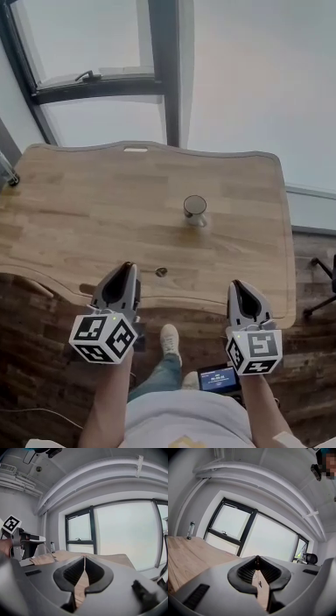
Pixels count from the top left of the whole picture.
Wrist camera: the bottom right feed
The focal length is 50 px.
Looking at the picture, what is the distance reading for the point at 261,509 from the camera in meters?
1.11

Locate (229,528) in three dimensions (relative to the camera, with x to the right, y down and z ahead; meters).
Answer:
(-0.528, -0.073, 1.144)

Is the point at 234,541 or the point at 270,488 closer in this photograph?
the point at 270,488

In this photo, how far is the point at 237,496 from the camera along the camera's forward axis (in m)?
0.93

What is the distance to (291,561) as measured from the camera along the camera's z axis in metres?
1.18

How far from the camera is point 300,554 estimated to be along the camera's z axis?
1.45 metres

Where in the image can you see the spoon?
(259, 583)

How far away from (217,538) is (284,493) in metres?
1.67

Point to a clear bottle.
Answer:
(190, 529)

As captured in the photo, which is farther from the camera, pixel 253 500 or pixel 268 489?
pixel 253 500

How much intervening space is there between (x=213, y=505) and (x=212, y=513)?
18.5cm

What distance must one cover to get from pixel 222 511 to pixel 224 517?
19.0 centimetres

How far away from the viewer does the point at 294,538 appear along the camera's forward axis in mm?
1353

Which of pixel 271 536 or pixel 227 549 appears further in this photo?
pixel 271 536

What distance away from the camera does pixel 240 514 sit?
1.18 meters

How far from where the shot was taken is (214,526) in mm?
1092

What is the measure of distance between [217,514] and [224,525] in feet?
1.09

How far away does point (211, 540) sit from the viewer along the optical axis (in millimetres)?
1042

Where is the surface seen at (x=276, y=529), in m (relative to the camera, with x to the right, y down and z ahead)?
(0.697, -0.070, 1.293)
